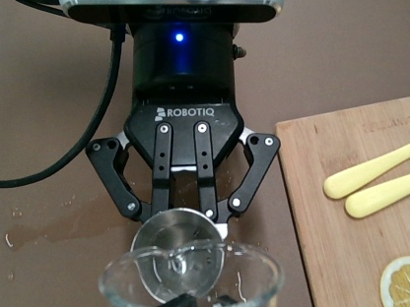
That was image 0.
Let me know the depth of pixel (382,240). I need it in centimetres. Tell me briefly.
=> It's roughly 31.5 cm from the lens.
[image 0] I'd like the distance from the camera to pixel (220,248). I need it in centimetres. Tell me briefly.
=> Depth: 15.7 cm.
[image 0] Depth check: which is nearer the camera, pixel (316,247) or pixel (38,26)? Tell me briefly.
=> Going with pixel (316,247).
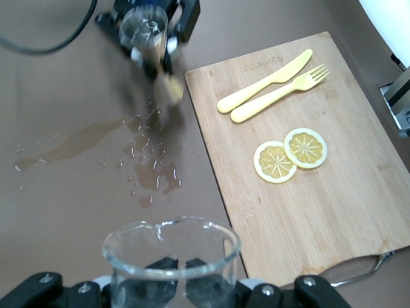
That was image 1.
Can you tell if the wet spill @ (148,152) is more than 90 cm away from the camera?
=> No.
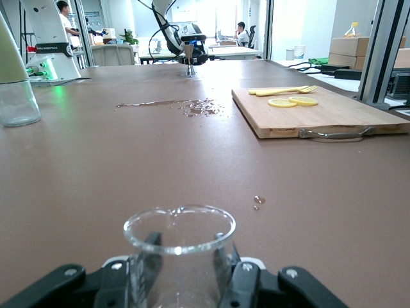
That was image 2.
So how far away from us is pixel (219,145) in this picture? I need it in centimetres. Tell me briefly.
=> Maybe 36.4 cm.
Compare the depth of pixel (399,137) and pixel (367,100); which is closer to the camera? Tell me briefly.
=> It looks like pixel (399,137) is nearer.
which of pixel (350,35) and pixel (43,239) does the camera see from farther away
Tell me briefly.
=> Pixel (350,35) sits farther back.
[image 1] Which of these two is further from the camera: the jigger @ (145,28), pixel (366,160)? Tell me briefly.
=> The farther one is pixel (366,160).
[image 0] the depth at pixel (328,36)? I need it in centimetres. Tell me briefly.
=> Maybe 43.5 cm.
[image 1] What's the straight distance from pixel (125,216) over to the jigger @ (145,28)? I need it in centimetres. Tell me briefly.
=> approx 24.3 cm
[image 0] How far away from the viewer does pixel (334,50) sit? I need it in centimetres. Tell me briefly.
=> Roughly 42.6 cm.
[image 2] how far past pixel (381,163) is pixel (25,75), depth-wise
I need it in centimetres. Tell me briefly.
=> I'd say 19.0 cm.
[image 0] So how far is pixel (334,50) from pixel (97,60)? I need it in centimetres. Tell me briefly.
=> Around 28.6 cm.
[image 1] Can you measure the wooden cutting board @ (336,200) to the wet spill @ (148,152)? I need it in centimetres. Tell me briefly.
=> ~26.7 cm
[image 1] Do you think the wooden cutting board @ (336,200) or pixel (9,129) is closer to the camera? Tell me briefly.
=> It's the wooden cutting board @ (336,200).
